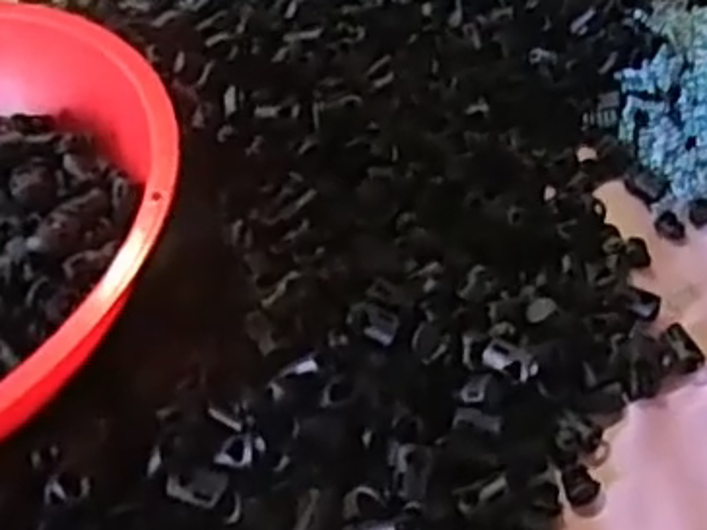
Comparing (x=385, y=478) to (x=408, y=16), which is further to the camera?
(x=408, y=16)

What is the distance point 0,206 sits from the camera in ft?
1.404

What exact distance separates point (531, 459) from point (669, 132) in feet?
0.659

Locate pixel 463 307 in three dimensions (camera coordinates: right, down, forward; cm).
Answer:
(4.4, 1.7, 42.7)

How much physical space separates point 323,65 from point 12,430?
0.714 ft

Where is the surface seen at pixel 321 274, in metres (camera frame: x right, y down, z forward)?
(-0.012, 0.004, 0.426)

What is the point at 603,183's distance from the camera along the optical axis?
52.1cm

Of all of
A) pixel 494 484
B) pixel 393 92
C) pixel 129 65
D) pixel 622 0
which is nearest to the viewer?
pixel 494 484

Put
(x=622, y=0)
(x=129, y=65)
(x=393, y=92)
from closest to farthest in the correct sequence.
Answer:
(x=129, y=65), (x=393, y=92), (x=622, y=0)

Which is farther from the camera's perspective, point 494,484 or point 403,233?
point 403,233

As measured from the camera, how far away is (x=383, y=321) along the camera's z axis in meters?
0.413

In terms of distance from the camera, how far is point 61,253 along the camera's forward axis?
412 millimetres

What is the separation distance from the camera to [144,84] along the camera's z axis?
0.431 m

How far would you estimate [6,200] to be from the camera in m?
0.431

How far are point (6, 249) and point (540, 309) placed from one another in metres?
0.201

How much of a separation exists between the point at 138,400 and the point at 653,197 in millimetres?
262

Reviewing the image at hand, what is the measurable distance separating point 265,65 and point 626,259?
0.183 meters

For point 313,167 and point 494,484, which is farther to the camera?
point 313,167

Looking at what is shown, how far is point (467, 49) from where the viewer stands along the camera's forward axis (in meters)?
0.549

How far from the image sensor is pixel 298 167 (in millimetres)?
466

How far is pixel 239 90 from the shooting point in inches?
19.00

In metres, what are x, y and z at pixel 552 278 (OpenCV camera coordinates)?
(0.088, 0.006, 0.474)

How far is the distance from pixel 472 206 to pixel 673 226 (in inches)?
3.89
